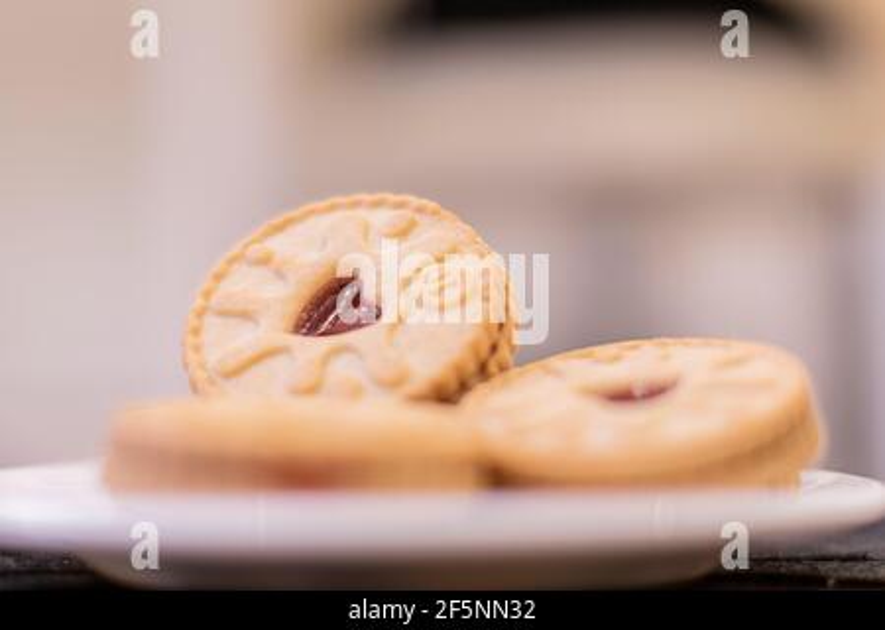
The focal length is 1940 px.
Let me know the depth of the red jam center at x=337, y=310. Use millimetres.
Answer: 380 millimetres.
Where along the depth axis is the jam-filled biscuit at x=290, y=447, counting from the camera? Use millimetres.
Answer: 305 millimetres.
Work out how far the spot at pixel x=319, y=441 is from the camera's viewpoint. Use millimetres.
Answer: 305 millimetres.
Along the viewing direction, how far away is the spot at pixel x=34, y=371? Use millimetres.
Answer: 446 millimetres.
How far off is the spot at pixel x=124, y=377 from the spot at pixel x=44, y=97? Use millimetres.
Answer: 71 millimetres.
What's the camera depth reading for the spot at pixel x=124, y=377? Use millimetres.
Answer: 454 millimetres.
